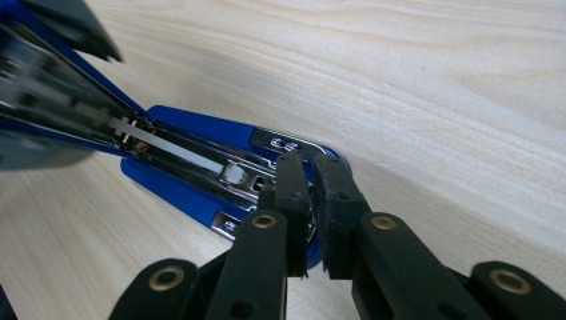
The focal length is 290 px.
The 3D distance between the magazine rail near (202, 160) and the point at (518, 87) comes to 14 cm.
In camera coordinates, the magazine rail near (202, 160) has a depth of 13 cm.
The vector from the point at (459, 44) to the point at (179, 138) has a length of 14 cm.
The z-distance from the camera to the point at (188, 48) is 20 cm.
